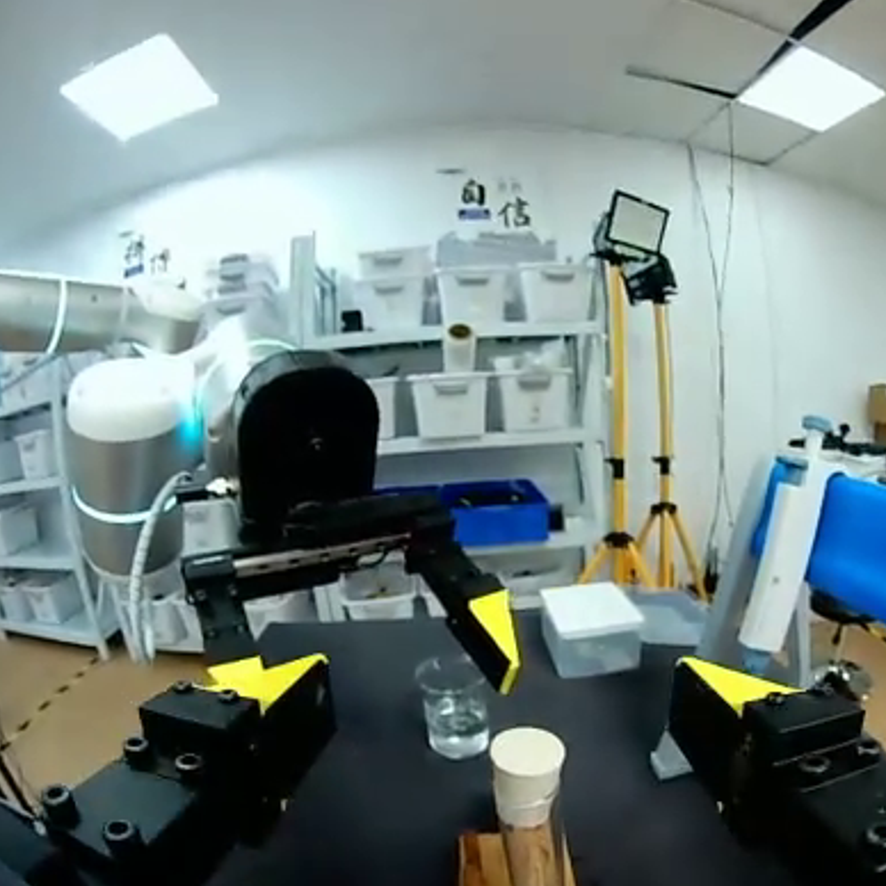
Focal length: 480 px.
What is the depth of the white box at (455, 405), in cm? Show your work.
True span ≈ 24.8 cm
Edge pixels: (416, 405), (485, 405)
Apparent span = 485 - 416 = 69 px
Depth = focal length * true span / apparent span = 480 * 24.8 / 69 = 172.5 cm
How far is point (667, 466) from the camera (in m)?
1.960
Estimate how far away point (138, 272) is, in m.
1.943
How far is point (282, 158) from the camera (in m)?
1.941
